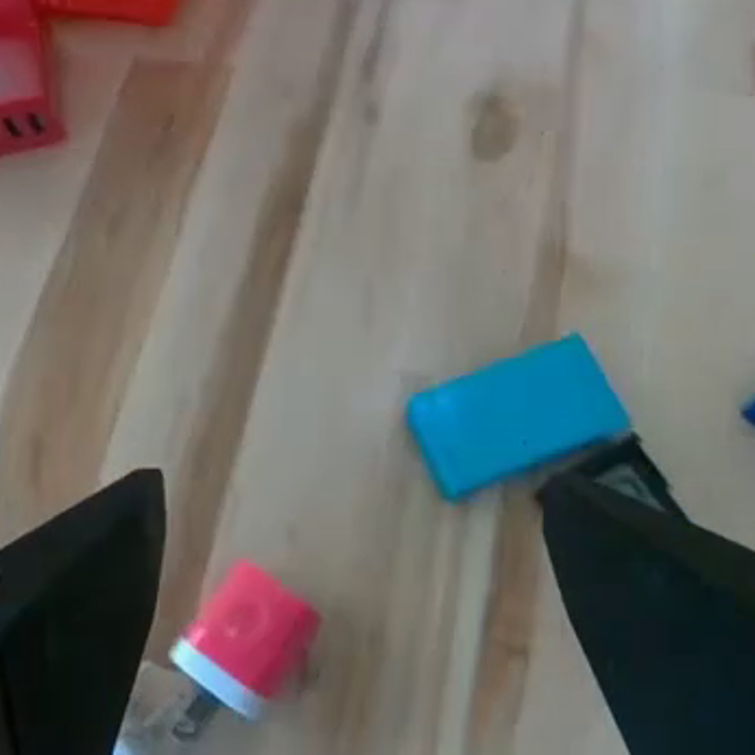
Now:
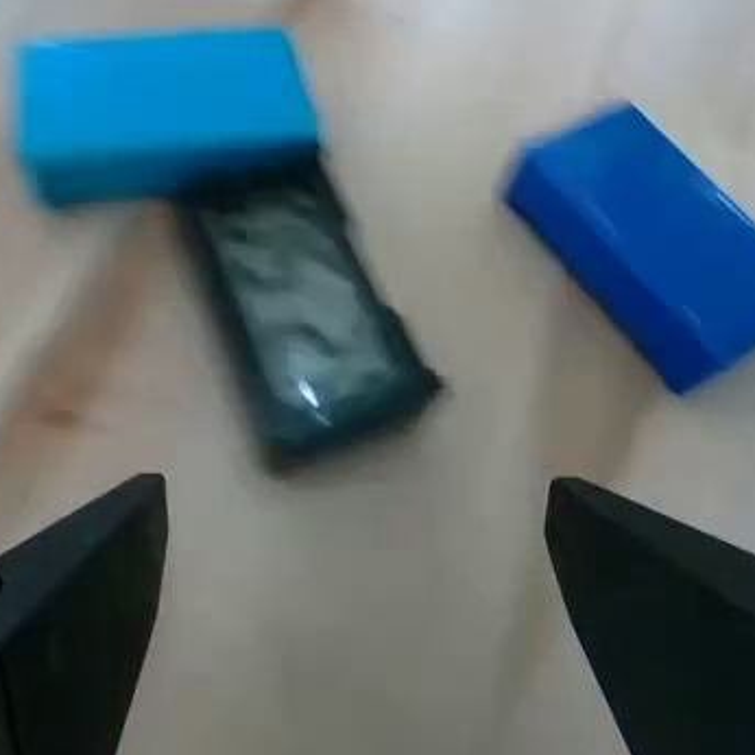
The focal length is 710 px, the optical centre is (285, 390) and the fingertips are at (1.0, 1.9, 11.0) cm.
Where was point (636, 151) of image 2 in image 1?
out of view
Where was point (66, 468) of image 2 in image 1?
[528, 688]
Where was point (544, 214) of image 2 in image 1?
out of view
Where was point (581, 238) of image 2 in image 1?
out of view
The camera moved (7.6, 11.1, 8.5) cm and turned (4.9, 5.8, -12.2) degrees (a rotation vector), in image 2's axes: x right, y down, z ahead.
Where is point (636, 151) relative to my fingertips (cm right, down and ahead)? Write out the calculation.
Same point in image 1: out of view, so can't triangulate
Depth: about 16.9 cm
Right of the camera: about 8.5 cm
Down from the camera: about -5.8 cm
Offset = (right, down, depth) - fingertips = (8.5, -5.8, 16.9) - (1.0, 1.9, 11.0) = (7.5, -7.7, 5.9) cm
Between the fingers? no
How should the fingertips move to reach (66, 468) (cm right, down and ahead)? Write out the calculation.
Same point in image 1: (528, 688)
Lens distortion: small
With the camera's turn undone = (528, 688) rotated by (-4.9, -5.8, 12.2) degrees = (384, 792)
Shift in y = 792 - 468 = 324 px
Pixels from centre = 792 - 390 = 402 px
Depth = (focal length * move down - pixels from centre * move ahead) / shift = (710 * 11.1 - 402 * 8.5) / 324 = (7881 - 3417) / 324 = 4464 / 324 = 13.8 cm
Right of the camera = (x - centre x) * depth / focal length = (66 - 285) * 13.8 / 710 = -4.3 cm
Down from the camera = (y - centre y) * depth / focal length = (468 - 390) * 13.8 / 710 = 1.5 cm
Offset = (right, down, depth) - fingertips = (-4.3, 1.5, 13.8) - (1.0, 1.9, 11.0) = (-5.3, -0.4, 2.8) cm
Between the fingers? no
